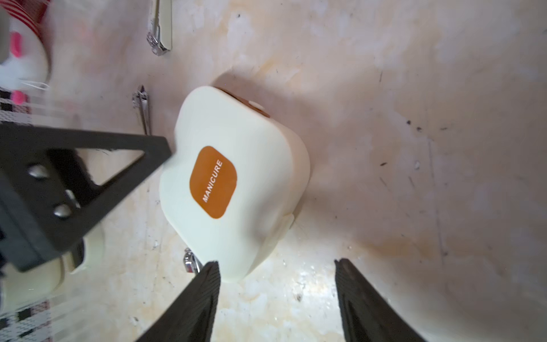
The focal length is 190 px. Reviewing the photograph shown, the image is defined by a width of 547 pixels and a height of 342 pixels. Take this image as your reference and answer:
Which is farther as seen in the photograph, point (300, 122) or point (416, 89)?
point (300, 122)

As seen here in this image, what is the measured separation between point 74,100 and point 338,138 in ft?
1.564

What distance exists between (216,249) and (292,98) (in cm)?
11.2

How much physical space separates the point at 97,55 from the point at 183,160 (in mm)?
299

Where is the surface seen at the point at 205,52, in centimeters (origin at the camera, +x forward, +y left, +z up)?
(17.9, 6.4, 10.1)

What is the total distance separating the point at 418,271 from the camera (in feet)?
0.327

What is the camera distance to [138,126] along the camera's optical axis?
0.238m

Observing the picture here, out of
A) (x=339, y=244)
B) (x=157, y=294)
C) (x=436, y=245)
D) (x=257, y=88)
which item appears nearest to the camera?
(x=436, y=245)

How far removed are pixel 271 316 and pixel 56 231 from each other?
0.141m

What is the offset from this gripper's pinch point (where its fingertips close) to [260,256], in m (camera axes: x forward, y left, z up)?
(0.032, 0.009, -0.004)

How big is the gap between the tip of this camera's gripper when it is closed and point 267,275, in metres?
0.056

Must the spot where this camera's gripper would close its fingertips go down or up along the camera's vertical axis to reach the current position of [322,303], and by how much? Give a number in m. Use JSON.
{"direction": "down", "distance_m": 0.031}

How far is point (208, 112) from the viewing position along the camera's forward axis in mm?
137

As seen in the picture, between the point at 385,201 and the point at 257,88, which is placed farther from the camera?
the point at 257,88

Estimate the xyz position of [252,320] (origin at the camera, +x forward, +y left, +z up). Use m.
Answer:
(0.152, 0.017, -0.112)

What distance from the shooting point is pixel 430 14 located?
97 mm

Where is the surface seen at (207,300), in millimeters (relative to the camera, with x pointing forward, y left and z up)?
(82, 28, -53)

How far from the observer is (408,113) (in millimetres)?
102

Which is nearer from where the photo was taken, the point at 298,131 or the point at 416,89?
the point at 416,89

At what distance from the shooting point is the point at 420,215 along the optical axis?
0.099 m

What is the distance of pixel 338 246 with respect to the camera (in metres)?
0.120

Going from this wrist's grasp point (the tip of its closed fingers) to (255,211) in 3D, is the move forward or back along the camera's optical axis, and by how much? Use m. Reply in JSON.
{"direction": "forward", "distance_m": 0.024}

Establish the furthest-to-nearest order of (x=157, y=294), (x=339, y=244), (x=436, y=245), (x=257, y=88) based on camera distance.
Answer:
(x=157, y=294) > (x=257, y=88) > (x=339, y=244) > (x=436, y=245)

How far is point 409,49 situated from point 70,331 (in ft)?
2.010

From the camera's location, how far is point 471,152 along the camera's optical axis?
9.0 centimetres

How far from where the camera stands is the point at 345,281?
0.274ft

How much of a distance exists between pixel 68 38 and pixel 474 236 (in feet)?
2.049
